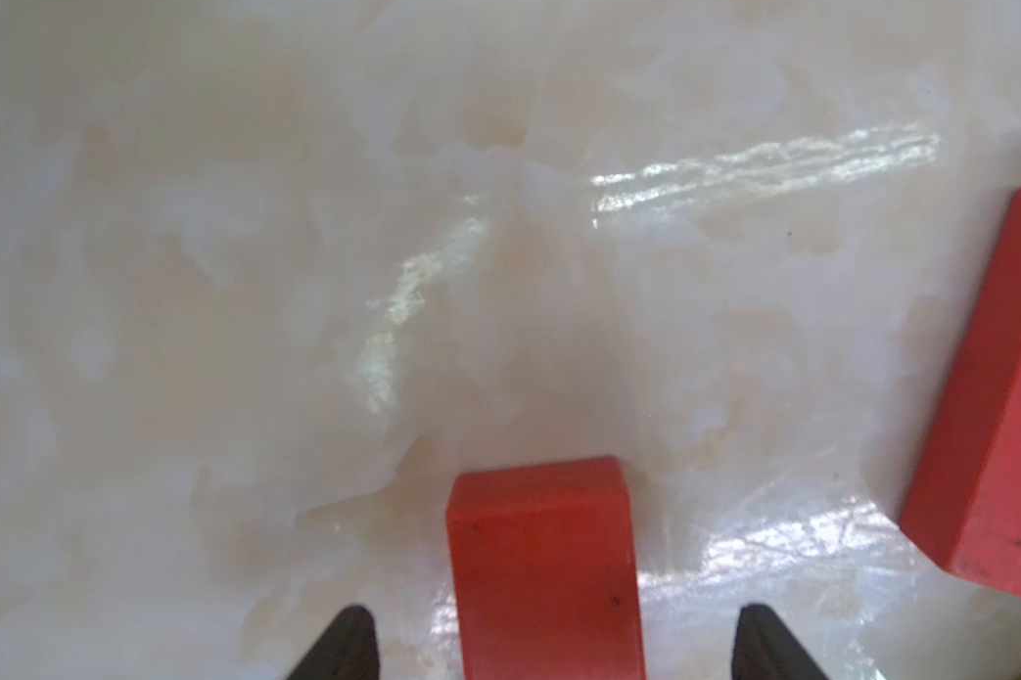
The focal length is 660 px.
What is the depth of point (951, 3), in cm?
10.9
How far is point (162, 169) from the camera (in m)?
0.111
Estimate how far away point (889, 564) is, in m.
0.121
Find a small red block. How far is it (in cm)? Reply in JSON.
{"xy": [549, 656], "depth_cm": 10.6}
